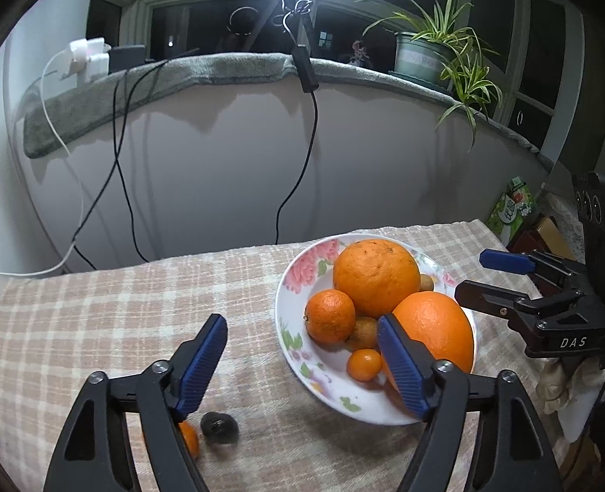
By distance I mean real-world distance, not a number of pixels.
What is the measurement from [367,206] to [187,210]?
12.74 inches

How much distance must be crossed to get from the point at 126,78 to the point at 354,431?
42.1cm

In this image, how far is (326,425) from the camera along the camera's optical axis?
0.134 metres

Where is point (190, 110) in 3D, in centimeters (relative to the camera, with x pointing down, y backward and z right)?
(-17.5, -25.5, -14.3)

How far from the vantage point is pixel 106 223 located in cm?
31.0

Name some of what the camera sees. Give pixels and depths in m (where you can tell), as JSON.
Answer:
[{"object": "flowered plate", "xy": [291, 307], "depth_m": 0.174}, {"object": "brown fruit", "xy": [365, 332], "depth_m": 0.160}, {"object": "small orange fruit", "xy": [189, 438]}, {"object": "dark fruit", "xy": [220, 426], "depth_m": 0.109}, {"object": "mandarin", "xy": [330, 315], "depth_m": 0.150}, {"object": "kumquat", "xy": [364, 364], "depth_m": 0.144}]

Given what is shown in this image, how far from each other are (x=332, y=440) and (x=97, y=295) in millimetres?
241

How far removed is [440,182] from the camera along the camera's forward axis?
18.56 inches

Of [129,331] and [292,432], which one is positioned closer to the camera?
[292,432]

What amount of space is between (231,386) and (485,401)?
15.4cm

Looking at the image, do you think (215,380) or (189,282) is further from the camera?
(189,282)

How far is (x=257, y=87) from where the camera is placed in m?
0.263

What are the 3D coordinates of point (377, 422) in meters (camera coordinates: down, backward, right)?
(0.102, -0.110, 0.044)

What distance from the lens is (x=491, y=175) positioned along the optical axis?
0.506 meters

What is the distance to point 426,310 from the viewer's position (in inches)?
5.08

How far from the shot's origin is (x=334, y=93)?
294mm

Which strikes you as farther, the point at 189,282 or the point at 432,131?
the point at 432,131

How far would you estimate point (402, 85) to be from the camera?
0.978ft
